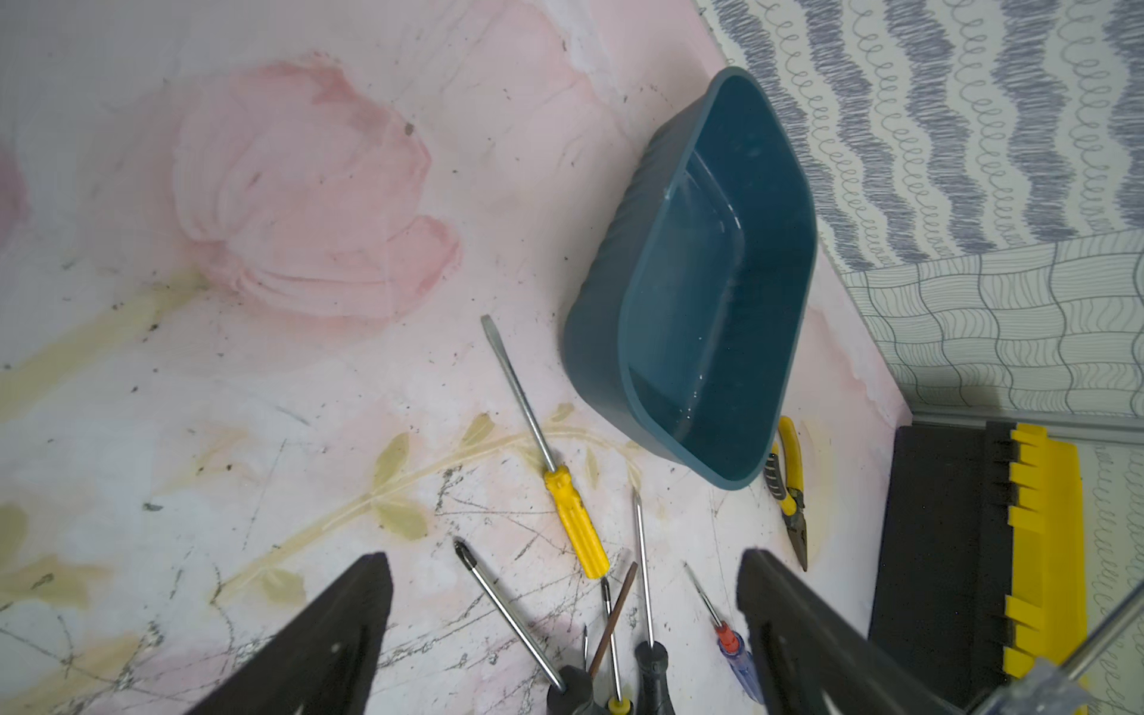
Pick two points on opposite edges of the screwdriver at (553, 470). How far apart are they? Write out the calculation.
Actual span ~ 16.0 cm
Opposite edges: (483, 316), (601, 576)
Span in pixels = sqrt((601 - 483)**2 + (576 - 316)**2) = 286 px
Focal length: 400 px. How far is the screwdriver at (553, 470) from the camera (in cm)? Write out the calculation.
Depth = focal length * actual span / span in pixels = 400 * 16.0 / 286 = 22.4 cm
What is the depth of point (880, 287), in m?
0.56
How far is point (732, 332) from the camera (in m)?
0.34
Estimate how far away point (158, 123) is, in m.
0.15
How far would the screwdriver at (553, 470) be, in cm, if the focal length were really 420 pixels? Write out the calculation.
Depth = focal length * actual span / span in pixels = 420 * 16.0 / 286 = 23.5 cm
